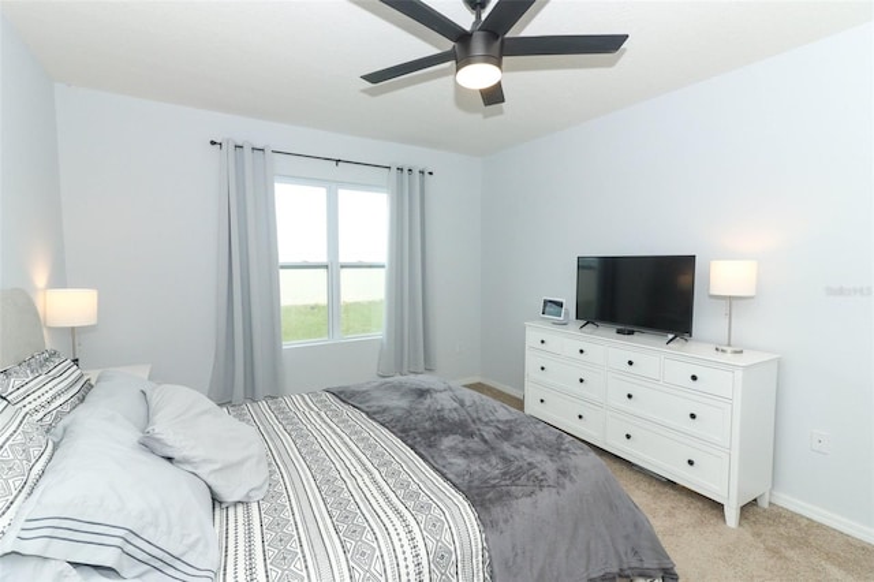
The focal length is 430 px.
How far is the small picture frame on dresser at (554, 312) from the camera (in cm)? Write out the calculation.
Opposite edges: (540, 311), (568, 311)
Real span ≈ 24.3 cm
Apparent span = 568 - 540 = 28 px
Distance from the camera = focal length · real span / apparent span = 430 · 24.3 / 28 = 373.2 cm
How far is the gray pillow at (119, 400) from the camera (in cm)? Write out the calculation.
Opposite edges: (86, 396), (147, 425)
Real span ≈ 26.8 cm
Apparent span = √((147 - 86)² + (425 - 396)²) = 68 px
Distance from the camera = focal length · real span / apparent span = 430 · 26.8 / 68 = 169.5 cm
